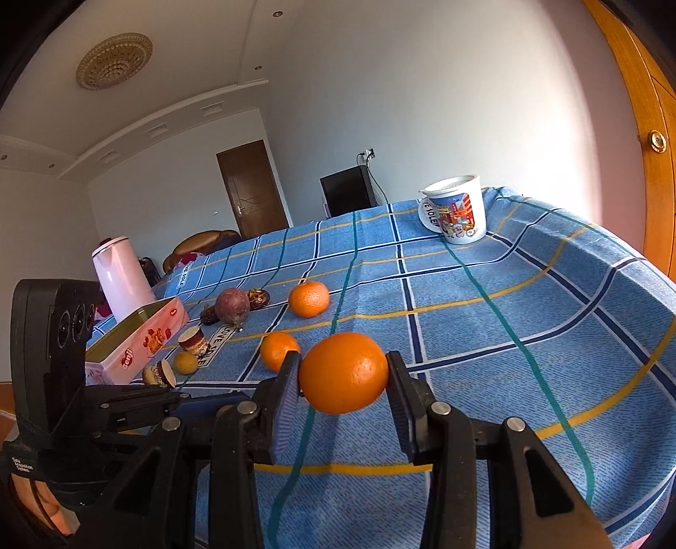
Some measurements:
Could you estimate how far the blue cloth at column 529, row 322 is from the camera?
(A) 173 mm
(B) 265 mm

A

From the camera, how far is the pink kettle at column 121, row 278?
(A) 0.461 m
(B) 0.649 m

A

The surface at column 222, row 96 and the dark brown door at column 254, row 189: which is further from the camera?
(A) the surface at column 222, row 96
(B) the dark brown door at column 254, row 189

B

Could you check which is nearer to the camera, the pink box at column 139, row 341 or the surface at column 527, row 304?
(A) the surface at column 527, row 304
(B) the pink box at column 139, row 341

A

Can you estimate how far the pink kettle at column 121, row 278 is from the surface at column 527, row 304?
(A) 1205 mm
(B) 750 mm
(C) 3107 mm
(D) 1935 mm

B

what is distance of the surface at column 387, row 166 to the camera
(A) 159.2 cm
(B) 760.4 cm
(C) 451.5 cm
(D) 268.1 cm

A

